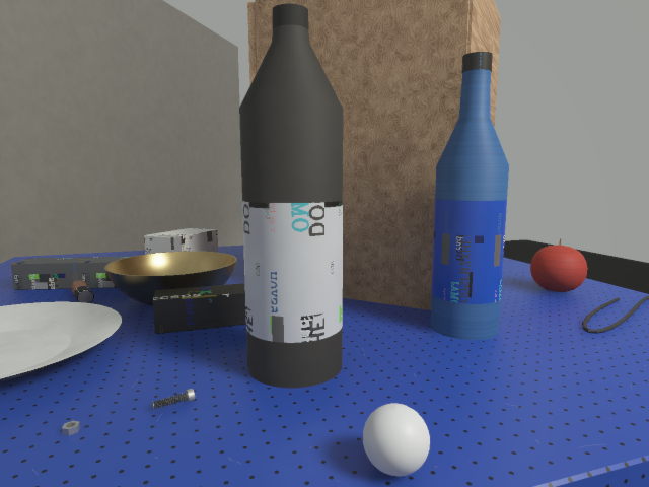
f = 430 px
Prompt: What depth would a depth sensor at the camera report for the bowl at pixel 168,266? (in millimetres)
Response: 689mm

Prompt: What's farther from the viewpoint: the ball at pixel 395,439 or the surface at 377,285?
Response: the surface at 377,285

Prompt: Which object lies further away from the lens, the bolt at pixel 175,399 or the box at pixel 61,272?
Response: the box

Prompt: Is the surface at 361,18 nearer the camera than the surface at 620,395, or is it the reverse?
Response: the surface at 620,395

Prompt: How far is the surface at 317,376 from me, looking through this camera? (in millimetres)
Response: 369mm

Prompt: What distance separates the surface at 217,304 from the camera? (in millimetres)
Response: 505mm

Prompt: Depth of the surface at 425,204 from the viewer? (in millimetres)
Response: 554mm

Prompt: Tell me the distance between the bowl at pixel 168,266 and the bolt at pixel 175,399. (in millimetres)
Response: 387mm

